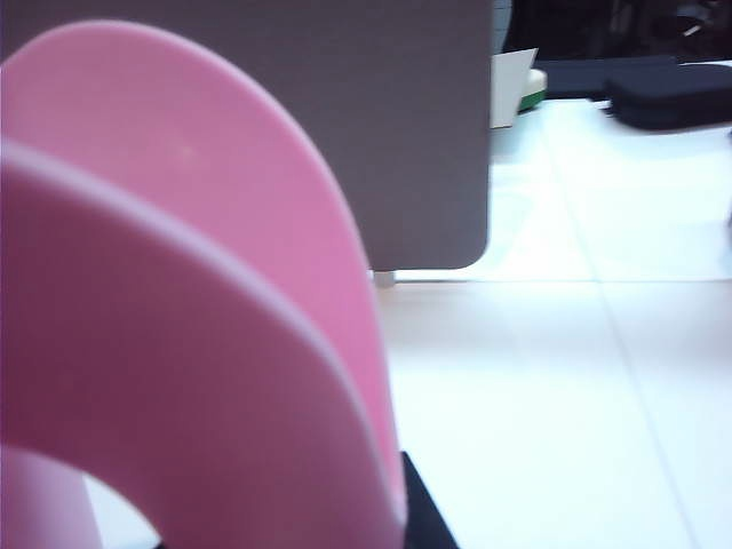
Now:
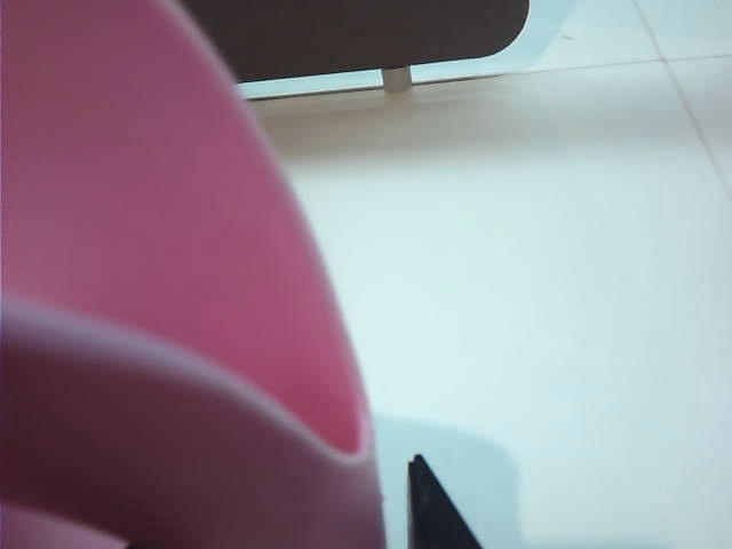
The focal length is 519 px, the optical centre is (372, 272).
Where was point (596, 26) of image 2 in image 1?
[542, 241]
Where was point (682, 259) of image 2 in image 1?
[609, 467]
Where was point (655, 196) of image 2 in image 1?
[588, 406]
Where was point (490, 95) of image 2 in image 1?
[458, 298]
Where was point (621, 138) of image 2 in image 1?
[562, 349]
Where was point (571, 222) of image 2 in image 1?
[523, 426]
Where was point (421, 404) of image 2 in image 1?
out of view
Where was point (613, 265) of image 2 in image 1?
[556, 470]
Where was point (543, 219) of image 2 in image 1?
[502, 421]
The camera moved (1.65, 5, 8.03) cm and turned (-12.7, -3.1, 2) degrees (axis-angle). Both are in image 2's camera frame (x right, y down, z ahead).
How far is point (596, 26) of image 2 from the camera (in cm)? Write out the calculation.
In image 1: (542, 241)
Lens distortion: small
Without the rotation = (542, 241) rotated by (12.7, 3.1, -2) degrees = (578, 113)
Shift in y = 113 - 26 = 87 px
Pixels from centre = 113 - 272 = -159 px
Depth = (focal length × move down - pixels from centre × move ahead) / shift = (519 × 5 - (-159) × 8.03) / 87 = (2595 - (-1276.77)) / 87 = 3871.77 / 87 = 44.5 cm
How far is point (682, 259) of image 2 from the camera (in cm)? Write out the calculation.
In image 1: (609, 467)
Lens distortion: small
Without the rotation = (609, 467) rotated by (12.7, 3.1, -2) degrees = (634, 339)
Shift in y = 339 - 259 = 80 px
Pixels from centre = 339 - 272 = 67 px
Depth = (focal length × move down - pixels from centre × move ahead) / shift = (519 × 5 - 67 × 8.03) / 80 = (2595 - 538.01) / 80 = 2056.99 / 80 = 25.7 cm
